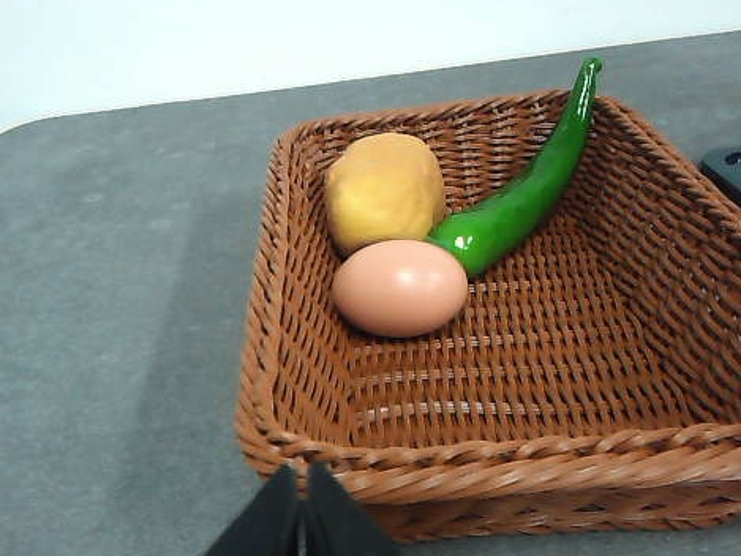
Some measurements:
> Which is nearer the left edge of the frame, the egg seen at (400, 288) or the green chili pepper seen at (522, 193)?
The egg
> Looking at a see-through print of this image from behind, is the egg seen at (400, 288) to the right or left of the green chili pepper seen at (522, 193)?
Right
